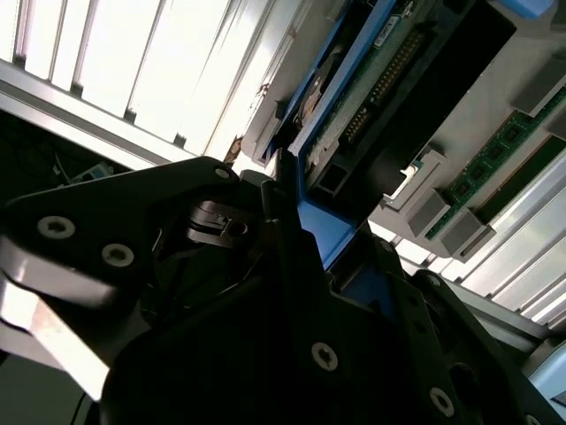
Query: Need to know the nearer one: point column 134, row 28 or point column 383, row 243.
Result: Point column 383, row 243
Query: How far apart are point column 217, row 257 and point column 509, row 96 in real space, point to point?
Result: Approx. 23.7 cm
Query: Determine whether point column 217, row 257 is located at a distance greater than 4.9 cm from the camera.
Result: Yep
